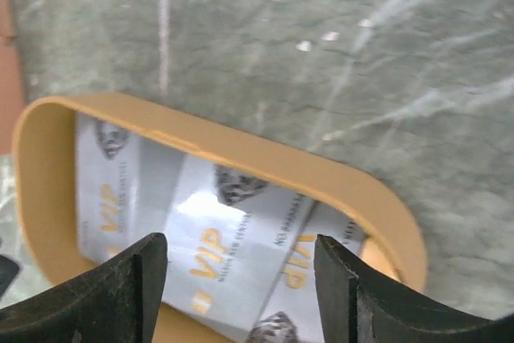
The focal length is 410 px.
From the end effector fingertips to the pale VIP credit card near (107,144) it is 3 in.
